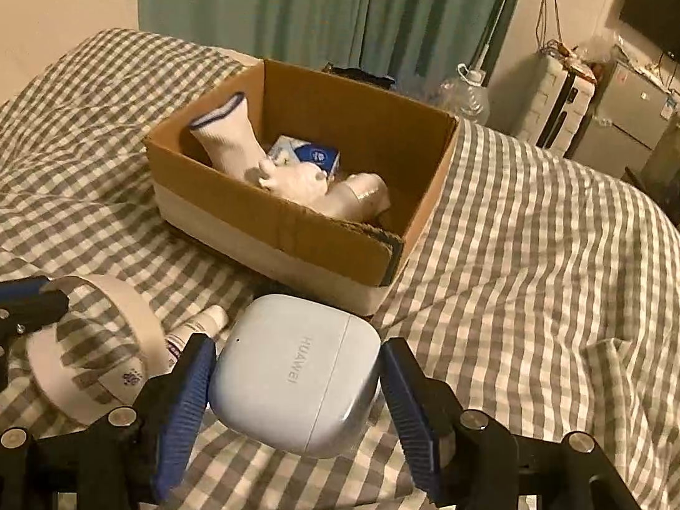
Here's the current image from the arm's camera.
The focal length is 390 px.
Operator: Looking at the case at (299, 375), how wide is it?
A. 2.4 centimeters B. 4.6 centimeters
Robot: B. 4.6 centimeters
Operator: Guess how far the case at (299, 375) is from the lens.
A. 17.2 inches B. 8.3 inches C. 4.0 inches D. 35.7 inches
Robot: C. 4.0 inches
